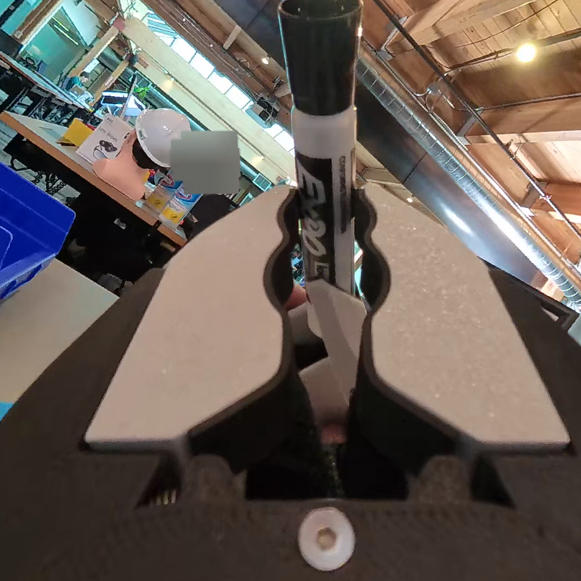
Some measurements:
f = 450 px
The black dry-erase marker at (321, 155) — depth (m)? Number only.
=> 0.112
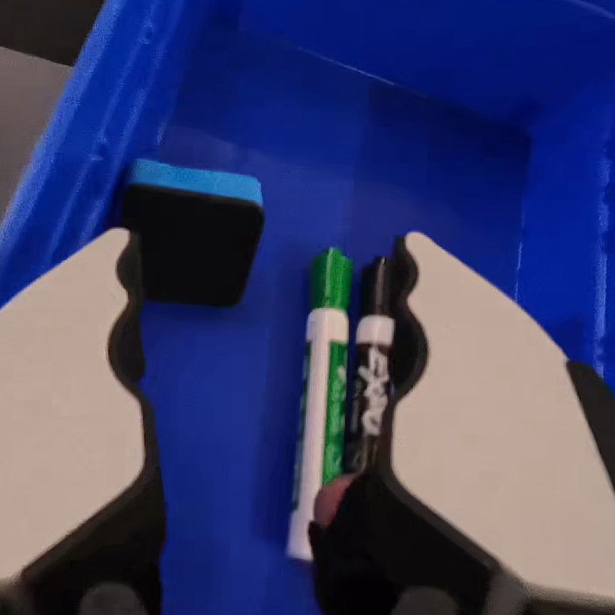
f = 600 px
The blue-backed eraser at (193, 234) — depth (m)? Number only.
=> 0.216
